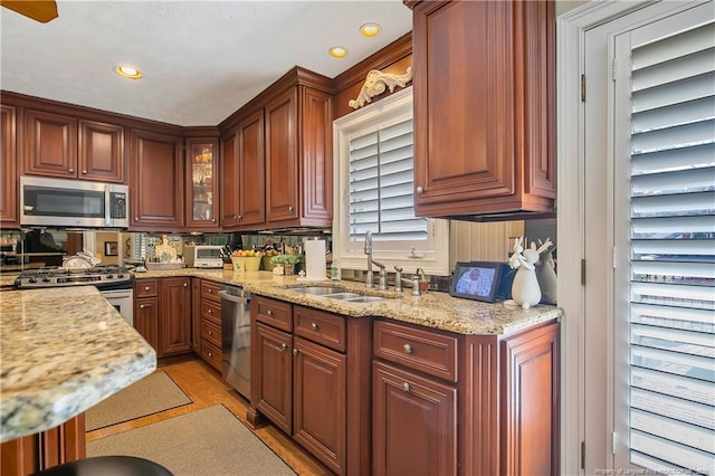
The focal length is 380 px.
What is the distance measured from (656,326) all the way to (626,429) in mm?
413

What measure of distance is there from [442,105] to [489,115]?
252mm

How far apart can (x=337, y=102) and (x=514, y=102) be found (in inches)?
65.3

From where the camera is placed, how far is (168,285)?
362 cm

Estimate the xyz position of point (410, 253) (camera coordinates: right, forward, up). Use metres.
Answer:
(0.32, 2.30, -0.09)

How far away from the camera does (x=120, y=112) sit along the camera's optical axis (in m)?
3.62

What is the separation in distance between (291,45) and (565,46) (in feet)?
5.15

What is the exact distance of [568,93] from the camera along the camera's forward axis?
159 centimetres

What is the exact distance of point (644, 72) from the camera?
4.49 feet

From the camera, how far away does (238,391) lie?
2.79 meters

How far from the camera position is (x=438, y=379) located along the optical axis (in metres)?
1.41

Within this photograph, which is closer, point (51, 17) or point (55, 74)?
point (51, 17)

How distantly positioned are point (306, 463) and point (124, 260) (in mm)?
3044

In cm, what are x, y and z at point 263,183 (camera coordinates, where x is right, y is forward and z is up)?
(-81, 327, 47)

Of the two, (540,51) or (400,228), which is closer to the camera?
(540,51)

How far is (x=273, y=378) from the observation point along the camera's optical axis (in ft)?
7.34

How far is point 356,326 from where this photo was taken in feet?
5.50

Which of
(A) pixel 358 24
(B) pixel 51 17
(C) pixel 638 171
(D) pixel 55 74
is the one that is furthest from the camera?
(D) pixel 55 74

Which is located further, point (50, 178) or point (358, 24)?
point (50, 178)

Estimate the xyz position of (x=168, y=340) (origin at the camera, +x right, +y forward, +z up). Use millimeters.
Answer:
(-1808, 3615, -976)

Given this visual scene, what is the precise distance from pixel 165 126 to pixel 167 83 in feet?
3.75

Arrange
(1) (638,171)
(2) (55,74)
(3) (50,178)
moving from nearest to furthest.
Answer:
(1) (638,171), (2) (55,74), (3) (50,178)

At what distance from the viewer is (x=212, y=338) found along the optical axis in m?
3.30
